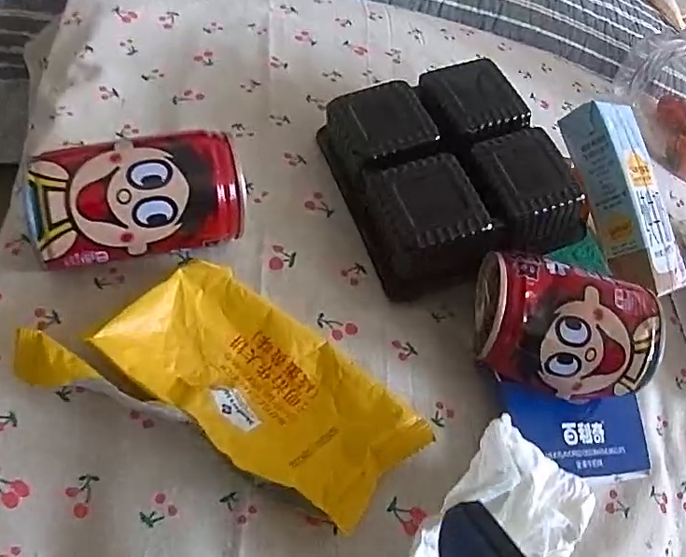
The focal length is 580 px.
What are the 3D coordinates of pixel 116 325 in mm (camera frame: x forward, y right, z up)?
(195, -81, -16)

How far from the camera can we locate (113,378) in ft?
0.68

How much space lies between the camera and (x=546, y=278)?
23.4cm

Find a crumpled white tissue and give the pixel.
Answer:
(511, 516)

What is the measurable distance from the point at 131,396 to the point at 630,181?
292 mm

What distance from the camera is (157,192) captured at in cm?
20.9

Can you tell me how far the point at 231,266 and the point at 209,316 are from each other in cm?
3.9

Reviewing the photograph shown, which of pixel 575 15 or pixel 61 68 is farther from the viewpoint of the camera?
pixel 575 15

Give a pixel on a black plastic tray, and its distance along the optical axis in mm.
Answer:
[455,180], 261 mm

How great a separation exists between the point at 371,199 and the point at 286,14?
191 mm

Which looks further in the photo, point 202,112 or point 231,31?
point 231,31

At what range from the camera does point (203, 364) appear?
0.687ft

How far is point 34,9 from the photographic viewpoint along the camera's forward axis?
15.19 inches

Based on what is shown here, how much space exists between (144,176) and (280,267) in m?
0.08

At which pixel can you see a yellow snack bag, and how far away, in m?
(259, 404), 0.210 m

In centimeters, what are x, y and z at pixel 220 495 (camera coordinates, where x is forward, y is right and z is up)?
(19.4, -4.2, -7.9)

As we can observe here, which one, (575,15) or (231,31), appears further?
(575,15)

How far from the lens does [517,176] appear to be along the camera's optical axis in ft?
0.85

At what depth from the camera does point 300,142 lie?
1.019 feet

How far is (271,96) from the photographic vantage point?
12.82 inches
